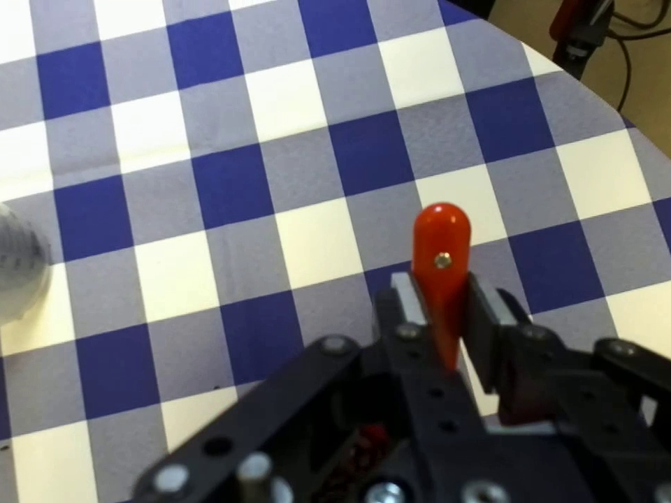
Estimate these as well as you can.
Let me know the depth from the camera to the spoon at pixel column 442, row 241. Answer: Approx. 156 millimeters.
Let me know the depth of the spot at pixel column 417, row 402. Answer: Approx. 95 millimeters.
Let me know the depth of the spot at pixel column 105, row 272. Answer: Approx. 292 millimeters.
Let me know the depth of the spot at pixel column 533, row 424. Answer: Approx. 104 millimeters.
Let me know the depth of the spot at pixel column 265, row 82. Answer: Approx. 306 millimeters.
